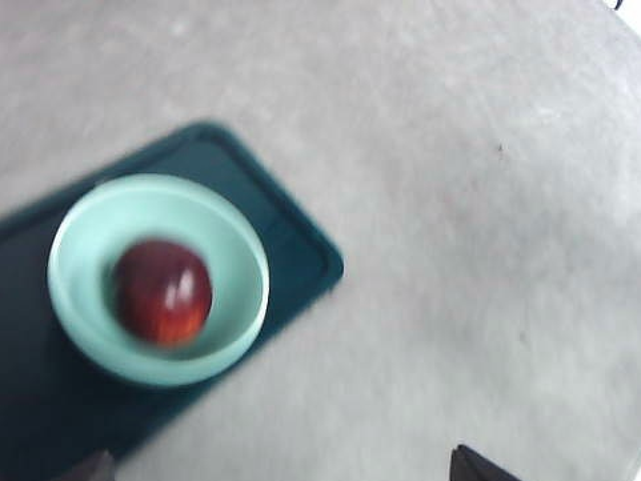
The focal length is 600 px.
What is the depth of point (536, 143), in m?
0.604
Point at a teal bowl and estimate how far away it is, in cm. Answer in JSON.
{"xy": [131, 209], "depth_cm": 37.4}
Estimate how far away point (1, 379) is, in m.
0.342
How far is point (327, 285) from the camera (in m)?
0.441
